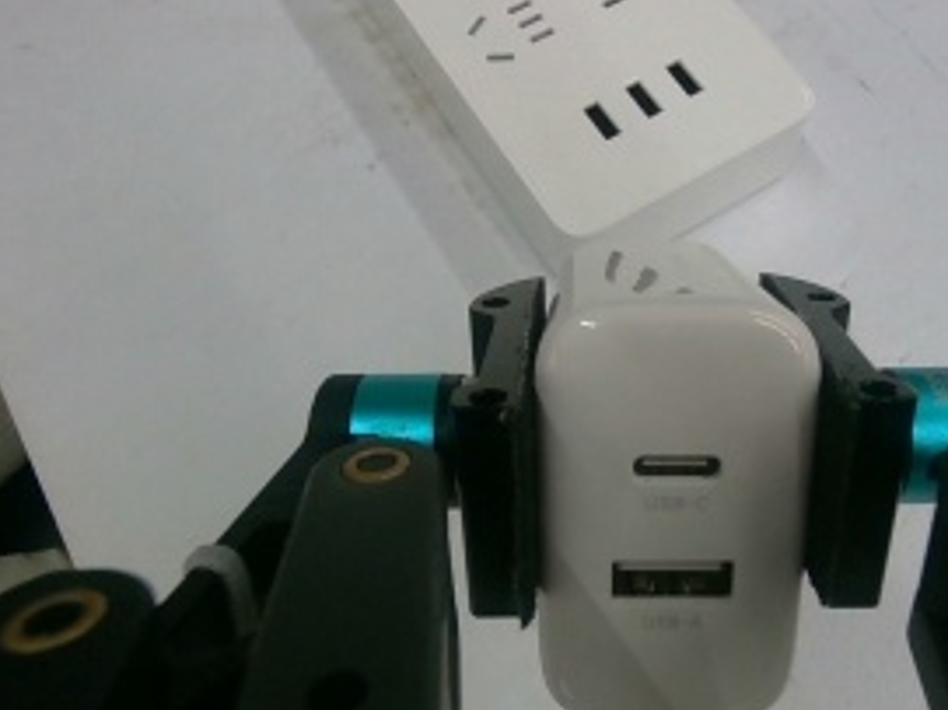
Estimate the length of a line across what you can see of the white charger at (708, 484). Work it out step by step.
Physical span ≈ 3.2 cm
Endpoints: (543, 484), (806, 484)
Apparent span = 806 − 543 = 263 px
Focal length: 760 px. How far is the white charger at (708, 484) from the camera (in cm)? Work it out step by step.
Distance = focal length × physical span / apparent span = 760 × 3.2 / 263 = 9.2 cm
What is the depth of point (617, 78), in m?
0.22
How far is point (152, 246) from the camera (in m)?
0.23
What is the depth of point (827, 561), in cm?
9.2
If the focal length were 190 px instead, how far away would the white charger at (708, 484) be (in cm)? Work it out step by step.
Distance = focal length × physical span / apparent span = 190 × 3.2 / 263 = 2.3 cm
